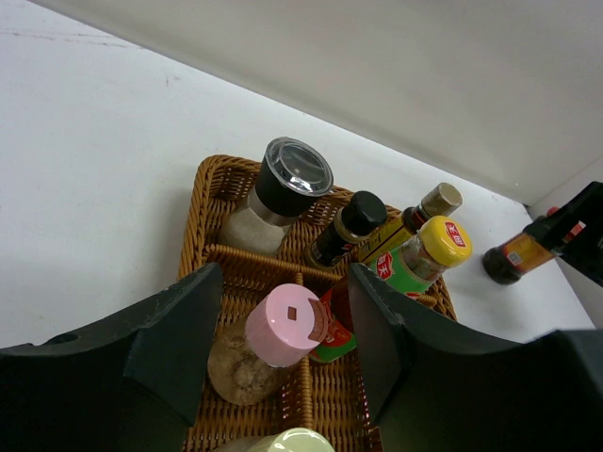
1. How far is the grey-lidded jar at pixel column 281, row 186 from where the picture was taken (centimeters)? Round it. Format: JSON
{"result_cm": 29}
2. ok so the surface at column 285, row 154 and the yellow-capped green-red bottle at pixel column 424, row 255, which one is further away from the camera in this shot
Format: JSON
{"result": "surface at column 285, row 154"}
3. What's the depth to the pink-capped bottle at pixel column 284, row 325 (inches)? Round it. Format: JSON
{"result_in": 9}
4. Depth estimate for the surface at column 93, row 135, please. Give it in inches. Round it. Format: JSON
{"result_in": 16}
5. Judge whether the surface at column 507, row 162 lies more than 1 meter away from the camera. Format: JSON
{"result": false}
